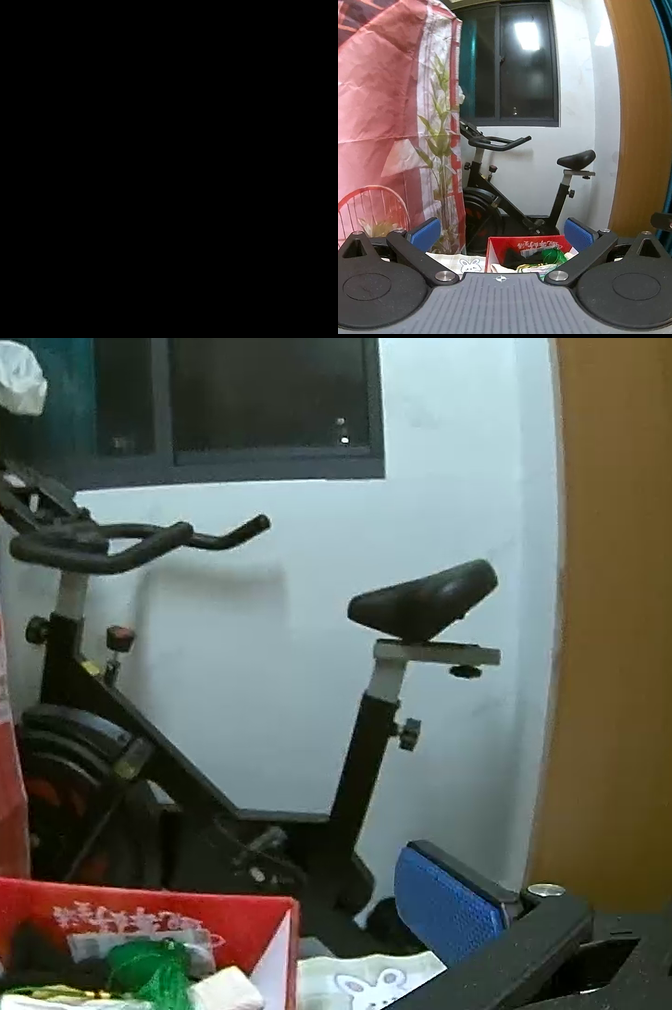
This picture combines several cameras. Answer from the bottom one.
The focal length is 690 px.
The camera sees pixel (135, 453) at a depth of 1.58 m.
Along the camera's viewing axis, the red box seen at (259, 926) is 0.57 m out.
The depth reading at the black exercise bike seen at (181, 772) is 1.23 m.
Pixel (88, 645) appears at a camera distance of 1.29 m.
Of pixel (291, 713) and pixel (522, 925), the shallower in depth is pixel (522, 925).
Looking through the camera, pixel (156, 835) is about 1.27 m away.
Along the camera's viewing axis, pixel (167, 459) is 1.53 m out.
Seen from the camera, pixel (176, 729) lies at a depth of 1.52 m.
